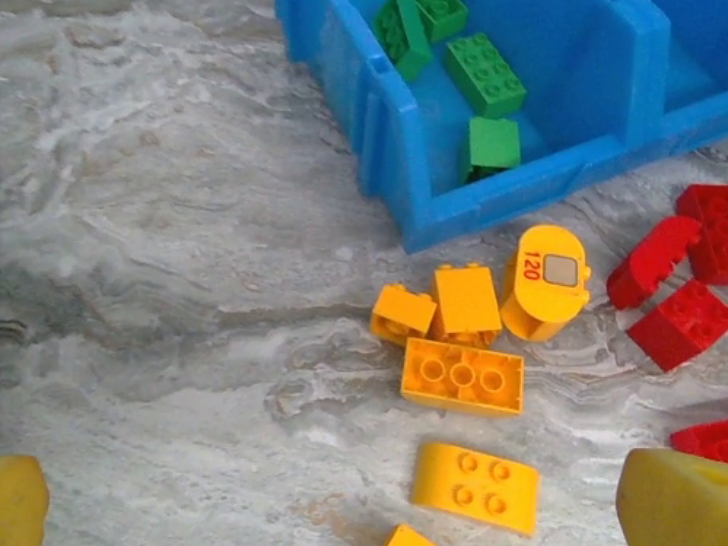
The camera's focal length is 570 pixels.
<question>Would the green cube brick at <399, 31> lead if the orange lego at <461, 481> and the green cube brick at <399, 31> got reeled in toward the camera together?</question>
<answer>no</answer>
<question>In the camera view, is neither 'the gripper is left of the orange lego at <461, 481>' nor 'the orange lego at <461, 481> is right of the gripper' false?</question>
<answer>yes</answer>
